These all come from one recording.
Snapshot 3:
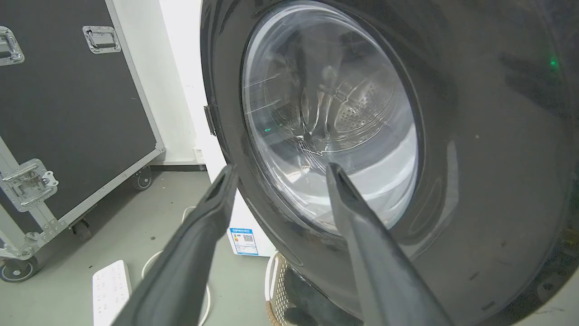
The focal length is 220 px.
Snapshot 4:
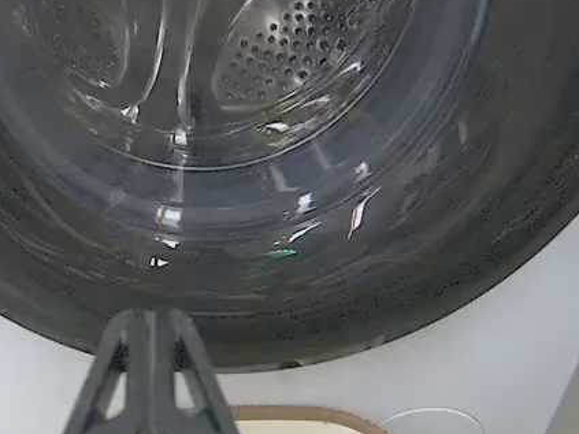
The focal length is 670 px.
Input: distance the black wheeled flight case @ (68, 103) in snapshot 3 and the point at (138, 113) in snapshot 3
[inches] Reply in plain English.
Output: Going straight from the black wheeled flight case @ (68, 103) in snapshot 3 to the point at (138, 113) in snapshot 3 covers 12.0 inches.
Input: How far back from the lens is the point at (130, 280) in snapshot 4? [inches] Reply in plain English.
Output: The point at (130, 280) in snapshot 4 sits 17.7 inches from the camera.
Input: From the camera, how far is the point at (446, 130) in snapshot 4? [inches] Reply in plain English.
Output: From the lens, the point at (446, 130) in snapshot 4 is about 17.1 inches away.
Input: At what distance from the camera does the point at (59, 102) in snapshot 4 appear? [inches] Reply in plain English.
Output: The range from the camera to the point at (59, 102) in snapshot 4 is 17.3 inches.
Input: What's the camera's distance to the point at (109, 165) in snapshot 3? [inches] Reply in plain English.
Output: The point at (109, 165) in snapshot 3 lies at roughly 36.0 inches from the camera.
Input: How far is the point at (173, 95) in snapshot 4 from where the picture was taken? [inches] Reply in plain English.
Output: The range from the camera to the point at (173, 95) in snapshot 4 is 18.1 inches.
